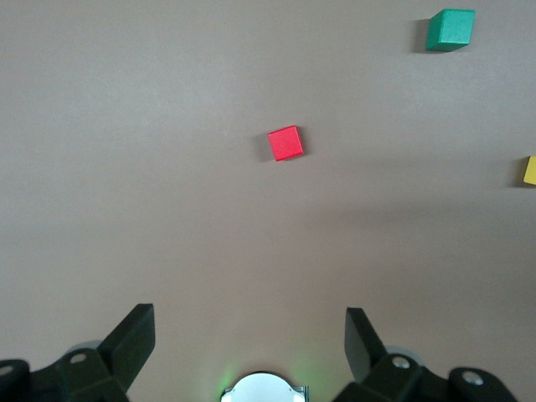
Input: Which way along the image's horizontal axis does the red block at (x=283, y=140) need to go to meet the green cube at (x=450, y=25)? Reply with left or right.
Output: right
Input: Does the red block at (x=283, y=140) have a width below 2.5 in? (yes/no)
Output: yes
